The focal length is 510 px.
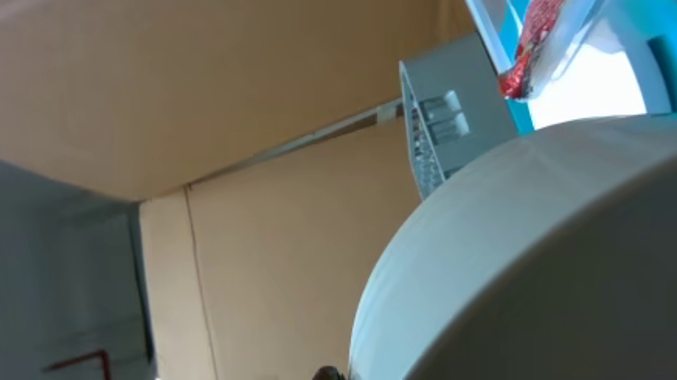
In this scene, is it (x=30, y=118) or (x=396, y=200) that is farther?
(x=396, y=200)

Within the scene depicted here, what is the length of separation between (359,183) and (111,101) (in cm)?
60.0

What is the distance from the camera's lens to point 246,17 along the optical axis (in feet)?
2.255

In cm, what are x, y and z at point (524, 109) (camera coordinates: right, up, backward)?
(19.3, 8.4, -52.2)

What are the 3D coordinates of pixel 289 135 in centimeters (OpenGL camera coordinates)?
(-10.1, 11.2, -105.7)

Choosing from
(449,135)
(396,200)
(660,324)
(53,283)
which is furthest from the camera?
(53,283)

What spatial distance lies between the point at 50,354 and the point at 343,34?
2743mm

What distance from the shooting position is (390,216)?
117.3 centimetres

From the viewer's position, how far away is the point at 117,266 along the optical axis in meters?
2.949

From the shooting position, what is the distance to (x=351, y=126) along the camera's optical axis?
1238 mm

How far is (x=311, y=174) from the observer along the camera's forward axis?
1.227 meters

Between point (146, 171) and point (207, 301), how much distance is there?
364 mm

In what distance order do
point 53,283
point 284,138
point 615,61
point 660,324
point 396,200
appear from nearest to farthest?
point 660,324 < point 615,61 < point 284,138 < point 396,200 < point 53,283

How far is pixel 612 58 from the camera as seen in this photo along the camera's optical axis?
0.318 meters

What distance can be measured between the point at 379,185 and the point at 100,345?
2353 millimetres

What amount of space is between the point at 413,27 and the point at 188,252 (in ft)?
2.484

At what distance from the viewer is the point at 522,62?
17.7cm

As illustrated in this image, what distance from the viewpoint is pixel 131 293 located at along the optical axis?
2889 mm

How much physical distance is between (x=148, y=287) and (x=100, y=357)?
191.5 centimetres

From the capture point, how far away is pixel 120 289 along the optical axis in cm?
290.5

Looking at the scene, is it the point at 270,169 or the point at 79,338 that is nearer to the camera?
the point at 270,169

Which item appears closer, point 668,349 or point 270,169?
point 668,349

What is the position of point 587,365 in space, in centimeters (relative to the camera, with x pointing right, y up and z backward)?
(6.4, -4.5, -12.6)
